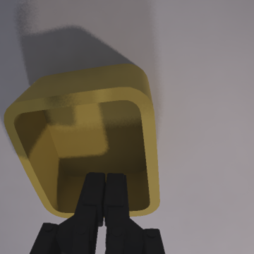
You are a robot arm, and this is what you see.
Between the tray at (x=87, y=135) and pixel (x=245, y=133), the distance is 0.127 m.
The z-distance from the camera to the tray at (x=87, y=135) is 0.168 m.
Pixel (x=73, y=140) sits 0.171 m from the camera.
